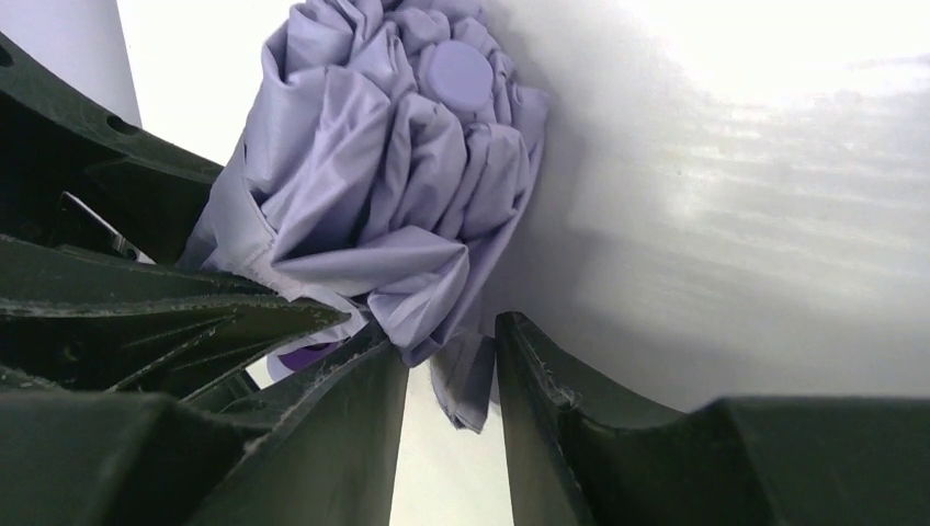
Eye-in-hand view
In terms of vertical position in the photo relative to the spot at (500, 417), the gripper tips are further up.
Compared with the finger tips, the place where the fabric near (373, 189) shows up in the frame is higher.
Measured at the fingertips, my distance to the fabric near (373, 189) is 2.3 in.
